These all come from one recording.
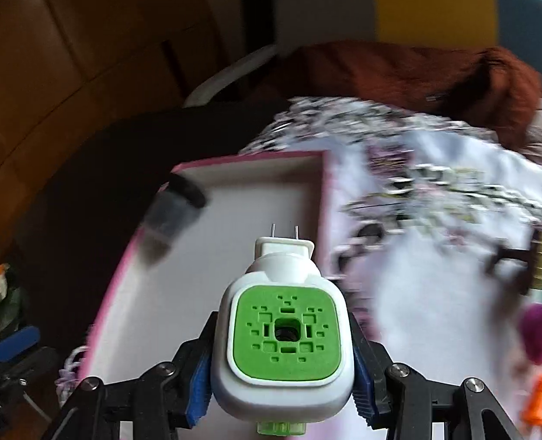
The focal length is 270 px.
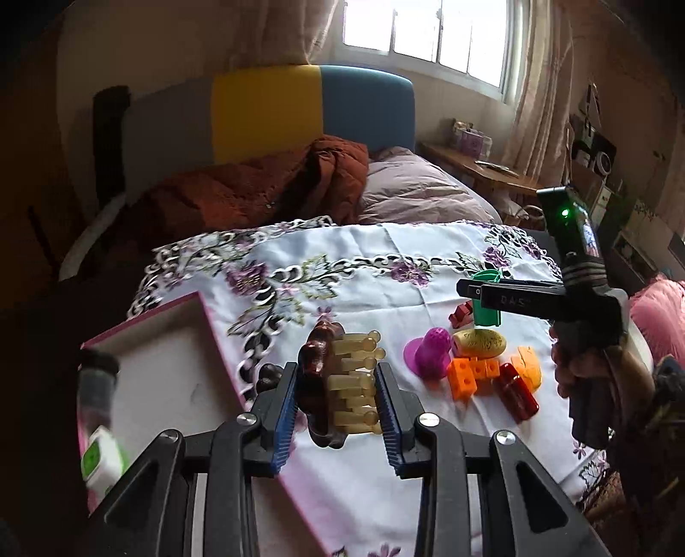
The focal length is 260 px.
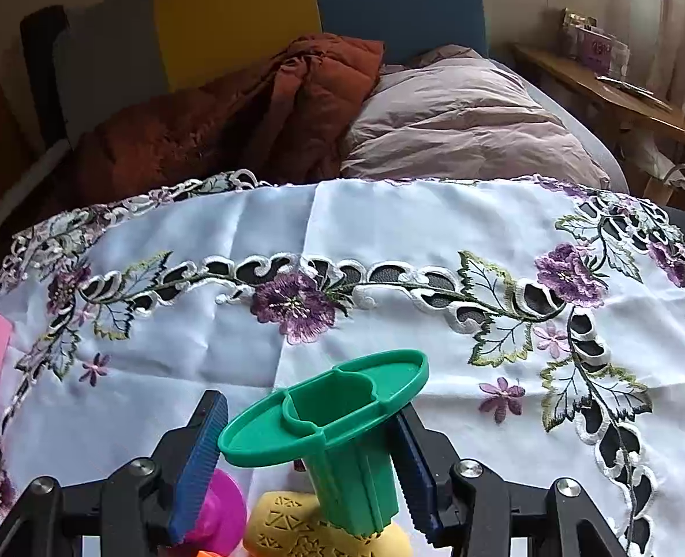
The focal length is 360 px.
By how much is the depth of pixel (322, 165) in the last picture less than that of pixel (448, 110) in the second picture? 22 inches.
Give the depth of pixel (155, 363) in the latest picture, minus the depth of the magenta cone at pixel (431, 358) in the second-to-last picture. -2 inches.
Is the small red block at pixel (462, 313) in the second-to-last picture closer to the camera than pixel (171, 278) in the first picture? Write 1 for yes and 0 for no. 0
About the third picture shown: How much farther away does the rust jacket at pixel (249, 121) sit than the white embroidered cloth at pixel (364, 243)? 9 inches.
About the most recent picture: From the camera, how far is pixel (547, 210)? 11 inches.
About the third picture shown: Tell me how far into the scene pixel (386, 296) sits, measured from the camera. 9 inches.
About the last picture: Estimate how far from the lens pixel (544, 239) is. 10 inches.
